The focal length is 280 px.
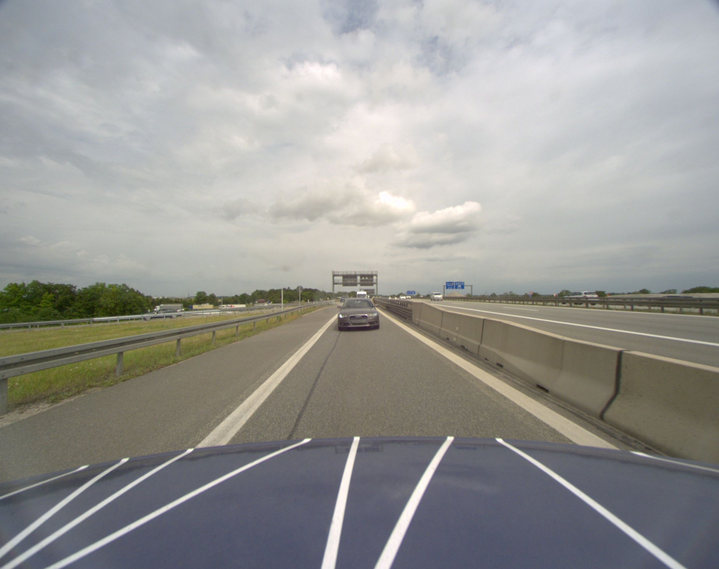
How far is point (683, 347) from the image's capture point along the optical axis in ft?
24.8

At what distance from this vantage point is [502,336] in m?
5.71

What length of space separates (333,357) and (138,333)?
15045 millimetres

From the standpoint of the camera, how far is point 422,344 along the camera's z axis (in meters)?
9.04

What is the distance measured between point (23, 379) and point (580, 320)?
65.9ft

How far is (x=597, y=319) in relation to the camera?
14.9 meters

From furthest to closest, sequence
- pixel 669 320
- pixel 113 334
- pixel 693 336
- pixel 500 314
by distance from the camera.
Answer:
pixel 500 314
pixel 113 334
pixel 669 320
pixel 693 336

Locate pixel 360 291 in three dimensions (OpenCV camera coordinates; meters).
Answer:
(0.03, 1.62, 56.96)

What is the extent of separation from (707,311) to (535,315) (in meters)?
9.69

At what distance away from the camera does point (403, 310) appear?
60.2 feet

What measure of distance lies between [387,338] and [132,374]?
7.74m

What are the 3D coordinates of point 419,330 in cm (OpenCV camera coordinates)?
(272, 209, 1253)

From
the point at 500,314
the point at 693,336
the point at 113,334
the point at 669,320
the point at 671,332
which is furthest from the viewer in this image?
the point at 500,314

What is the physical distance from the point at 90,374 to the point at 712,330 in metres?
19.5

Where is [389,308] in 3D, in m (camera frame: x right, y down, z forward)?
(3.19, 2.64, 29.82)

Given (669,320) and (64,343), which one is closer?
(64,343)

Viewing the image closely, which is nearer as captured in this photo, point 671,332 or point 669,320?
point 671,332

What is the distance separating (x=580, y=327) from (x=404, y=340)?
26.7 feet

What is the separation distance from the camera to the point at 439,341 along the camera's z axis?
9.55 m

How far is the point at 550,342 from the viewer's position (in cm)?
885

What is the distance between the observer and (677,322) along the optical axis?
1271cm

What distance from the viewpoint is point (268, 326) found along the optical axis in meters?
15.6
